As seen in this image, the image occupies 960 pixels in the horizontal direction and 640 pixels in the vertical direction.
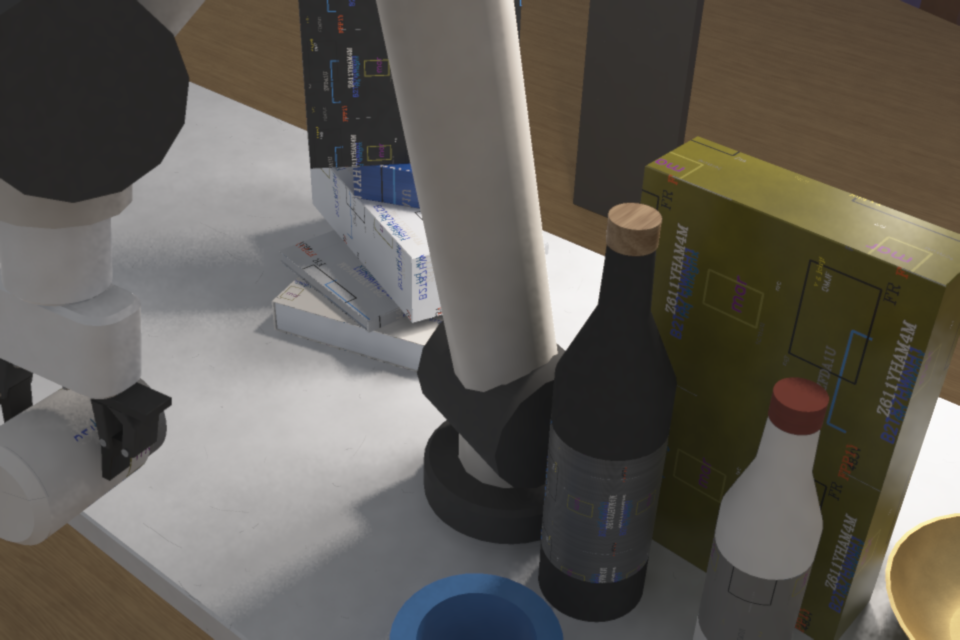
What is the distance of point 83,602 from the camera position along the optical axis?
1.78 m

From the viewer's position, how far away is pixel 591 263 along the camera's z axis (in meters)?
1.16

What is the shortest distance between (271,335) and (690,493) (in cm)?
43.5

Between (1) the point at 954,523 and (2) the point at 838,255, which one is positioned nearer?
(2) the point at 838,255

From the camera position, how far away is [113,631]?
5.687 ft

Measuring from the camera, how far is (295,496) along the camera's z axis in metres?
0.87

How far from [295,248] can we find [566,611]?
46.8cm

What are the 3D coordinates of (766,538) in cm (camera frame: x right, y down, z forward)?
(16.5, 12.6, 64.7)

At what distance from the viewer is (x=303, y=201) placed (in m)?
1.25

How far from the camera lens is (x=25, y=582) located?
180.8 centimetres

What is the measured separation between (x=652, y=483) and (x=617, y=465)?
3.8 cm

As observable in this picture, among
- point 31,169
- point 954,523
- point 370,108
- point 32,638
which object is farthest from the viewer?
point 32,638

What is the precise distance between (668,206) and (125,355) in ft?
1.09

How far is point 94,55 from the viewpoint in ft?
1.58

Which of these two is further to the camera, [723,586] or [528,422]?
[528,422]

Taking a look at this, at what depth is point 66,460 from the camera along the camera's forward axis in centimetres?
60.1

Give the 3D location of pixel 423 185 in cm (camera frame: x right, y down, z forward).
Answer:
(-3.4, -8.1, 67.9)
